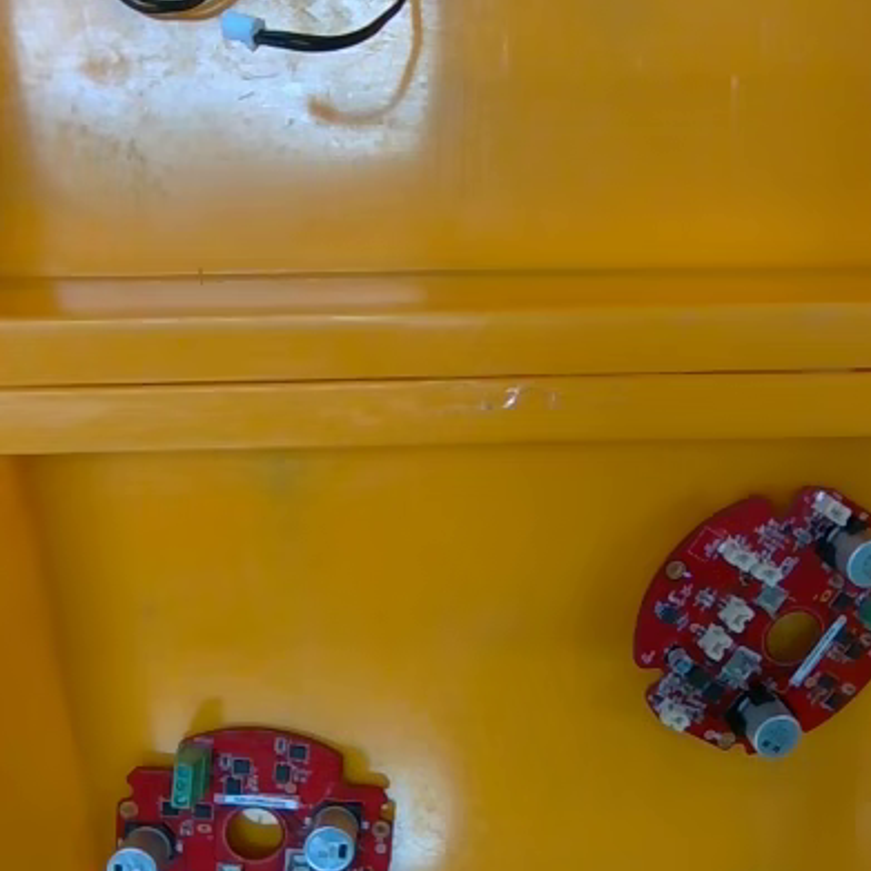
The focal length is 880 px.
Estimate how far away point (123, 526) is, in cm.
26.7
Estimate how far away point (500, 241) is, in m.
0.249
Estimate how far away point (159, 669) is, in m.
0.282
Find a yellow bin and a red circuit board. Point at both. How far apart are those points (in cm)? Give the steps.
Yellow bin: at (417, 399), depth ~ 19.6 cm
Red circuit board: at (295, 780), depth ~ 29.1 cm
Gap in the image plane ~ 12.7 cm
Depth gap = 29.1 - 19.6 = 9.5 cm
Distance = sqrt(gap in the image plane**2 + depth gap**2) = sqrt(12.7**2 + 9.5**2) = 15.9 cm
